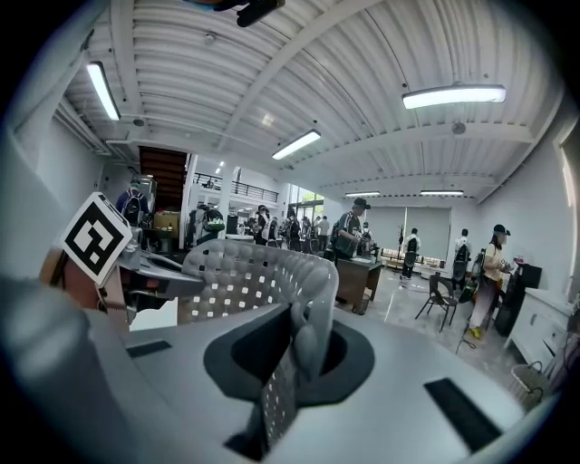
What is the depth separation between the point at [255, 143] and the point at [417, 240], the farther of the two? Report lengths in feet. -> 1.8
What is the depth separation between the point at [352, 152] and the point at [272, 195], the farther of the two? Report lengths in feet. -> 9.2
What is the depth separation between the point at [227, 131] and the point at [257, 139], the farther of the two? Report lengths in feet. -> 1.6
